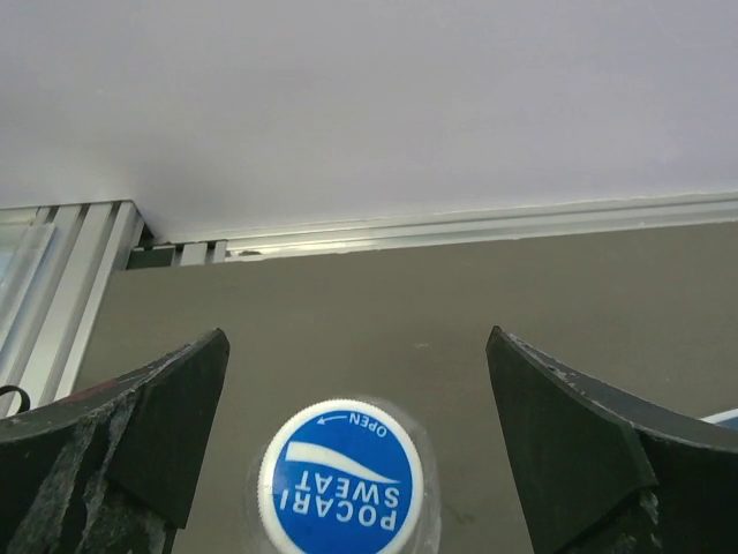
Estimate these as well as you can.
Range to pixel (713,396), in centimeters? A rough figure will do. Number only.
30
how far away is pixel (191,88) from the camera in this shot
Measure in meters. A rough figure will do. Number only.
0.34
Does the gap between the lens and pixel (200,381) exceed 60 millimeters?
yes
